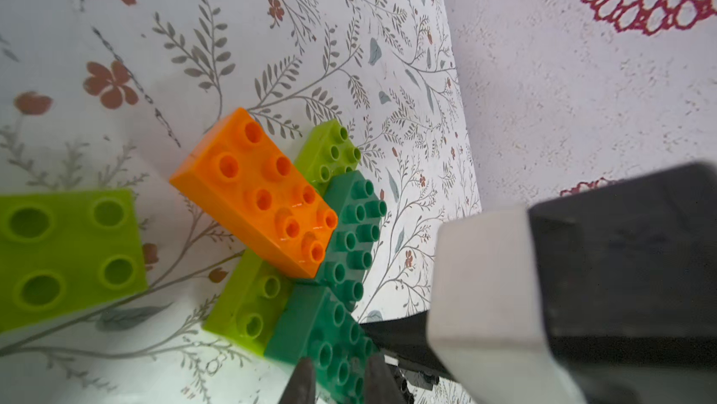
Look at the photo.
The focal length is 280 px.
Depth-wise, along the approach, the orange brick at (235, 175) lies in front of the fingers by 3 cm.
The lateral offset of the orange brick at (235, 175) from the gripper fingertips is 4 cm to the left.
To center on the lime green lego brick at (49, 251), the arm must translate left.
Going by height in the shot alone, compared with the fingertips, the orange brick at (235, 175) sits higher.
